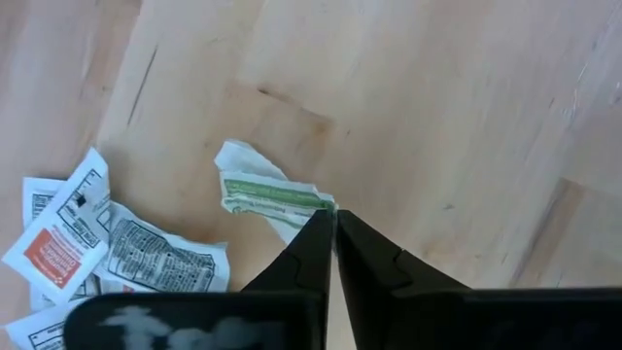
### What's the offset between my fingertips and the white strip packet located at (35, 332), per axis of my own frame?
Left: 0.121 meters, down: 0.049 meters and forward: 0.001 meters

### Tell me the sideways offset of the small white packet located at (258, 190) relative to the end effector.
Left: 0.031 meters

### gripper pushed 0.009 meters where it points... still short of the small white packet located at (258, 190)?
Yes

